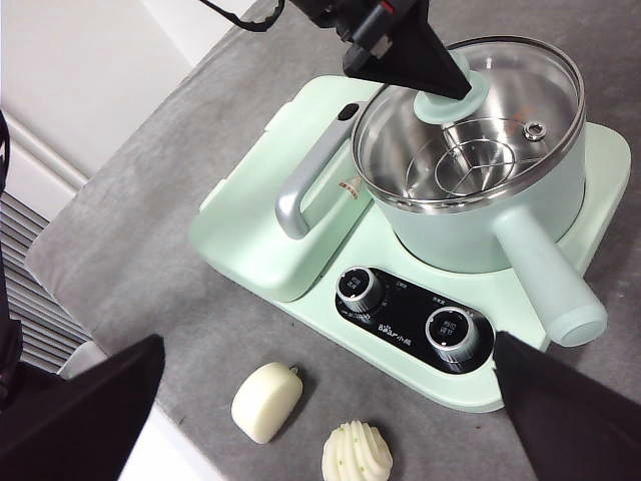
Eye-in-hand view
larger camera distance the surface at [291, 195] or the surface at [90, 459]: The surface at [291, 195].
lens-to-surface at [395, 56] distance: 268 mm.
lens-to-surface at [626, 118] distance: 422 mm.
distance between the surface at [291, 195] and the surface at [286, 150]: 110 mm.
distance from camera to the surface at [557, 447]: 94 mm.
